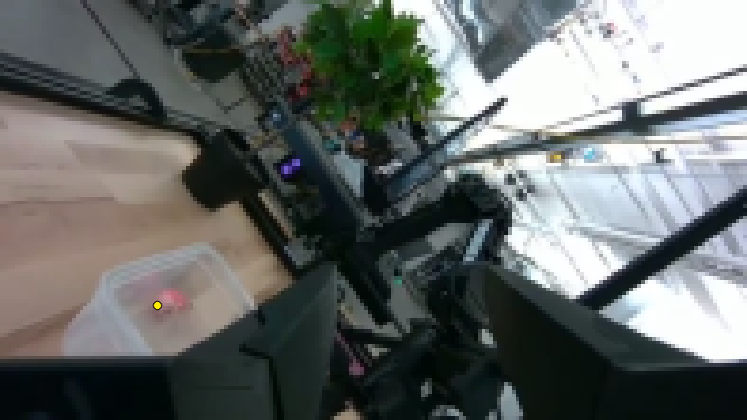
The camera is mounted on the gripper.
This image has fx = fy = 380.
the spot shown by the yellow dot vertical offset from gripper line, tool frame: down 14.6 centimeters
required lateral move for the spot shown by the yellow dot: left
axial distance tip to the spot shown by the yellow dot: 20.5 centimeters
